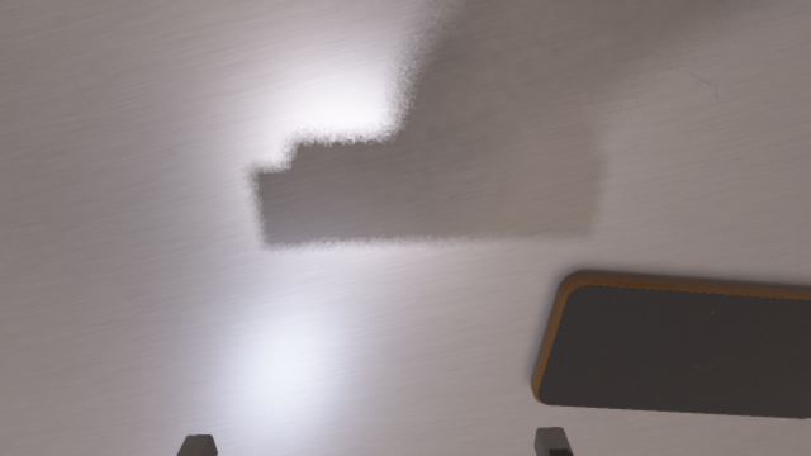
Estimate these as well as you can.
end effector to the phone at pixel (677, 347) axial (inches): 3.1
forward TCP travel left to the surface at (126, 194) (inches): 3.3
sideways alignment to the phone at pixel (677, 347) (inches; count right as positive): 5.5
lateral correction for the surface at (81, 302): left
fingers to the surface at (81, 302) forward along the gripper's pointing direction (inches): 3.3
